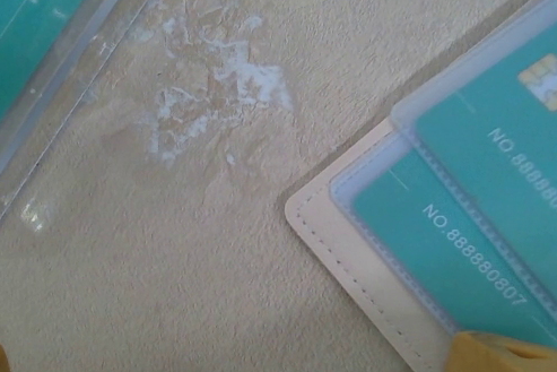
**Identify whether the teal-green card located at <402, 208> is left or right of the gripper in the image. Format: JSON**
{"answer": "right"}

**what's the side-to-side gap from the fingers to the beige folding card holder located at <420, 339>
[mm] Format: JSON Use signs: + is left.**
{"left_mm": -45}

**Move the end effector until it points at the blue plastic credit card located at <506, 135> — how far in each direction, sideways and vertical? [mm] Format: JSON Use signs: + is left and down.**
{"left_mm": -62, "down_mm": -42}

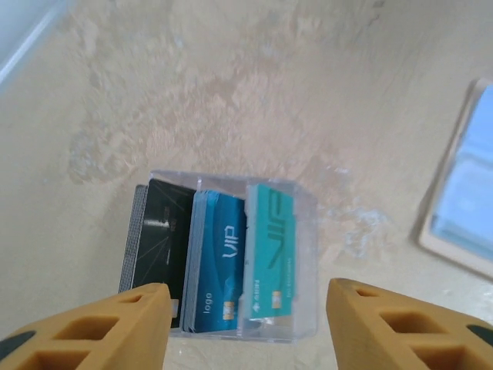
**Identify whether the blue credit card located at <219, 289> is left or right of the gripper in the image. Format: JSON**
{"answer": "left"}

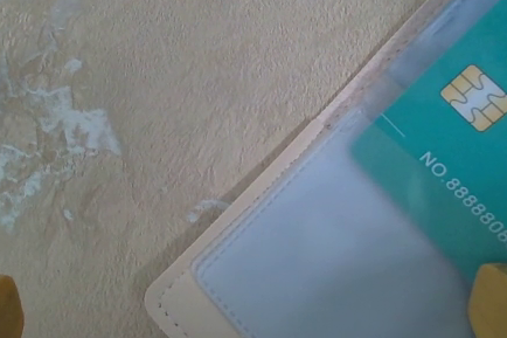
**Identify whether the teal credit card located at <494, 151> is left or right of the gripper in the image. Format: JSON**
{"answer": "right"}

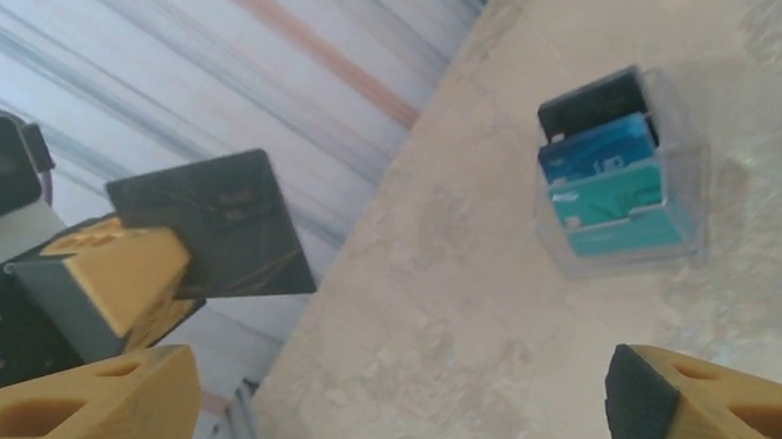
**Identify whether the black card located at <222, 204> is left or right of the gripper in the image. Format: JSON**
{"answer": "left"}

